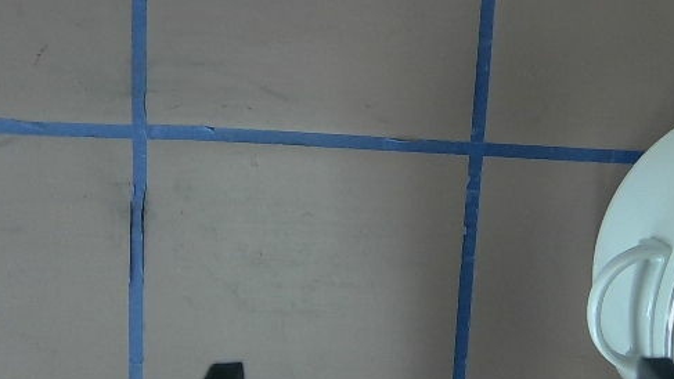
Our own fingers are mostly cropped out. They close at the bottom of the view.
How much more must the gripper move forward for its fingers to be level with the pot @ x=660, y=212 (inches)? 8
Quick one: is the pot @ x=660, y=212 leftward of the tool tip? No
